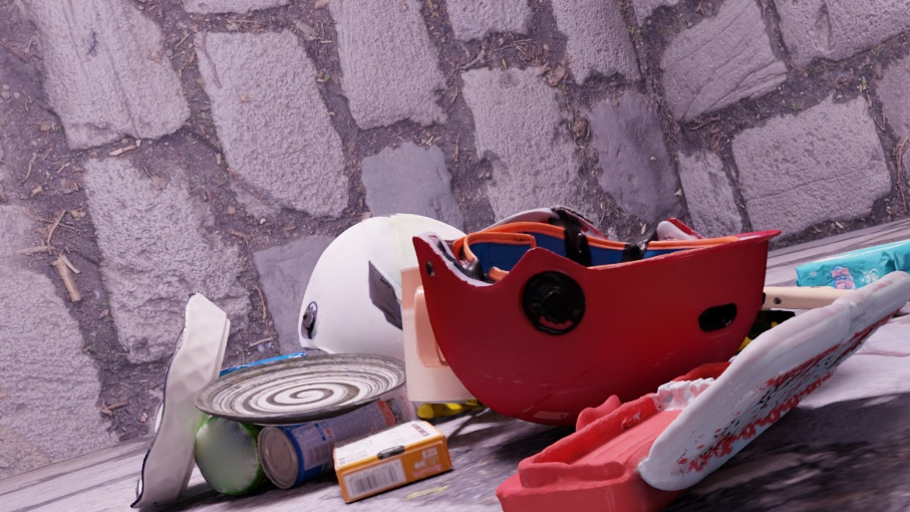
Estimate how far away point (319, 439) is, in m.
0.75
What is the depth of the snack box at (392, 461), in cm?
67.3
